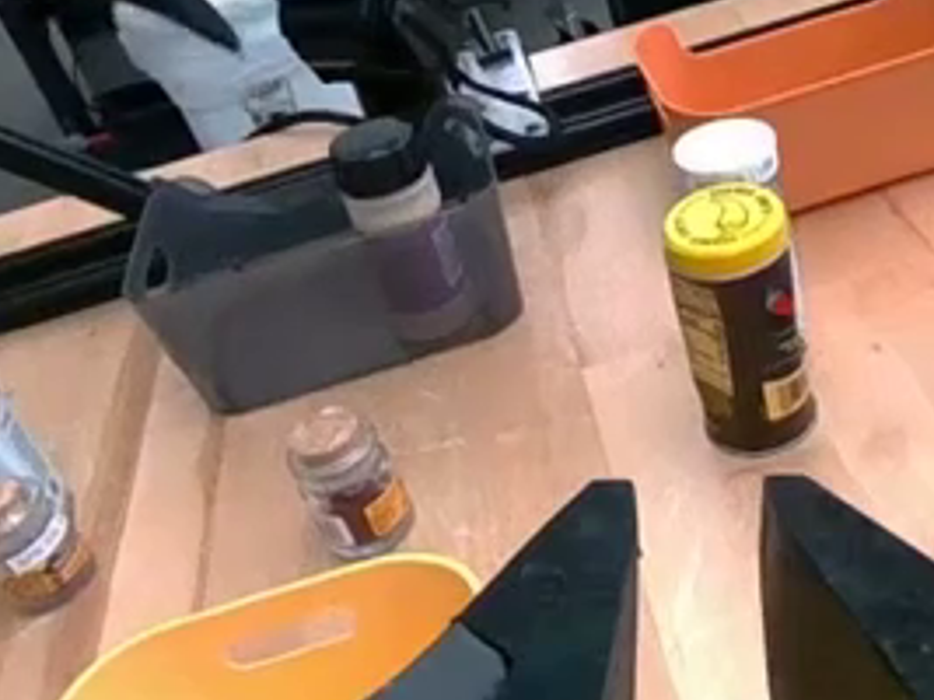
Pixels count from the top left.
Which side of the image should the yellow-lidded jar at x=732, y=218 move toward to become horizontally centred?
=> left
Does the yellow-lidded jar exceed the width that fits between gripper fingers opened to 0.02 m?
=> yep
